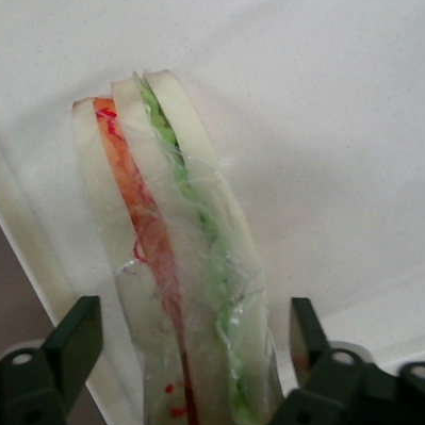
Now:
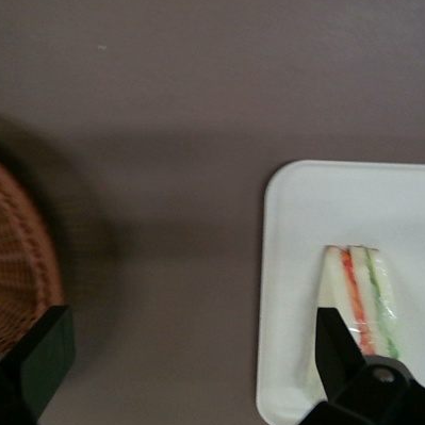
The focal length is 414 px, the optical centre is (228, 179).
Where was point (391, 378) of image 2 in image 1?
on the gripper
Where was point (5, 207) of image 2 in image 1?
out of view
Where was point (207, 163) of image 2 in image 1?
out of view
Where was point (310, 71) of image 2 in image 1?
out of view
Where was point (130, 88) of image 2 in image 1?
out of view
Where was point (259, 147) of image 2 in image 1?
out of view
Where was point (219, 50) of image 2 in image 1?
out of view
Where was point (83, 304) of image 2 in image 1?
out of view
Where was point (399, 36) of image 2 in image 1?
out of view
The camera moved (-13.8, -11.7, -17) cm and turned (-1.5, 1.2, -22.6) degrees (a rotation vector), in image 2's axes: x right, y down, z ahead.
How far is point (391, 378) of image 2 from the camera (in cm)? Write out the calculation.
In image 1: it moves with the camera, so can't triangulate
Estimated depth ~ 10.1 cm
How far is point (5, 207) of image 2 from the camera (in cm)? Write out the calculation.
In image 1: out of view, so can't triangulate
Estimated depth ~ 30.6 cm
